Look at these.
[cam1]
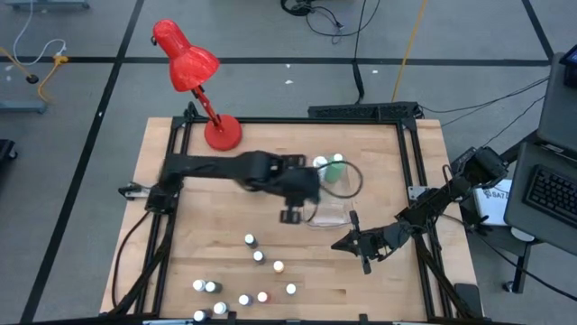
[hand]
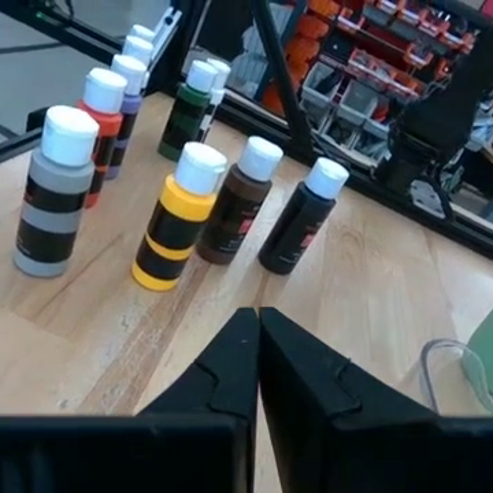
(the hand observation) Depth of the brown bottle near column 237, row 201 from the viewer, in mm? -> Roughly 318 mm
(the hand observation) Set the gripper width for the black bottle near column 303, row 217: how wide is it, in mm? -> Roughly 32 mm
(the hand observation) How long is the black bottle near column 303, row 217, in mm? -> Roughly 103 mm
